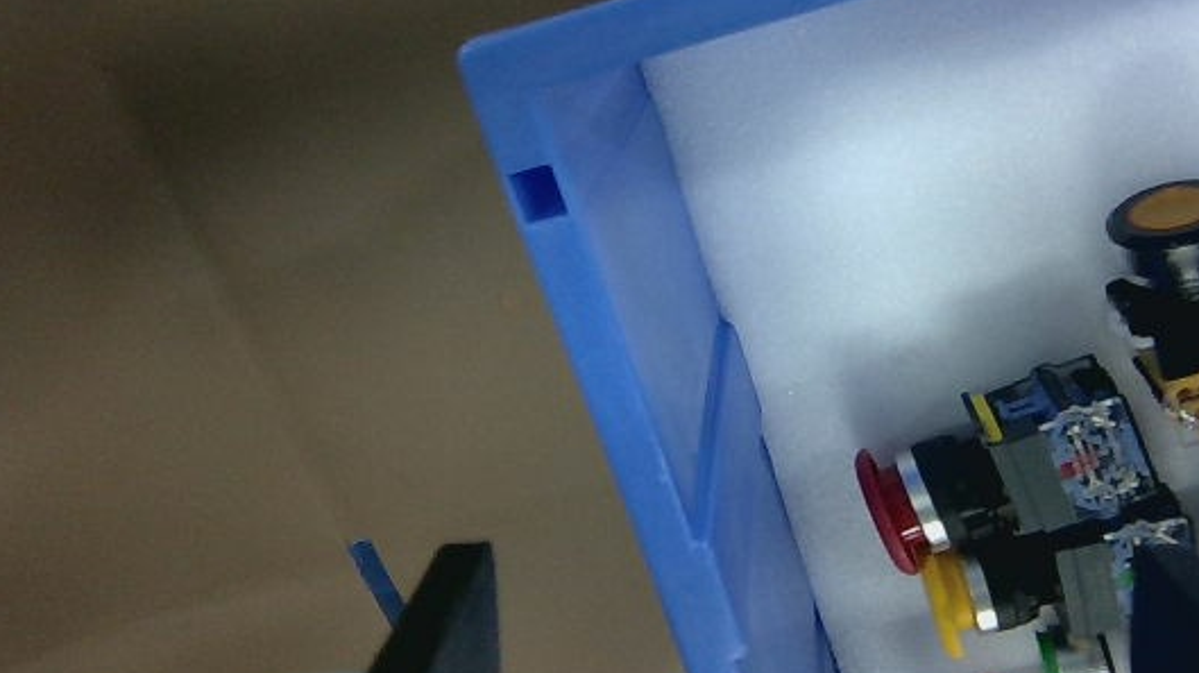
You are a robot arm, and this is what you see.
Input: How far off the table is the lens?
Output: It's 0.321 metres up.
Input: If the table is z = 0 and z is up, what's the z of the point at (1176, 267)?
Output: It's 0.059 metres up.
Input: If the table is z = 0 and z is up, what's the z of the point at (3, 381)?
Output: It's 0.000 metres up.
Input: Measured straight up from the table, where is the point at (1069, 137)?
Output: Its height is 0.027 metres.
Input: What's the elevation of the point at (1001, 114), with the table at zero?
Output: It's 0.027 metres up.
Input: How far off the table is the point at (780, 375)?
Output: It's 0.029 metres up.
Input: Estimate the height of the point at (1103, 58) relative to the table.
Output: It's 0.026 metres up.
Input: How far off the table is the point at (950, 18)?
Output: Its height is 0.028 metres.
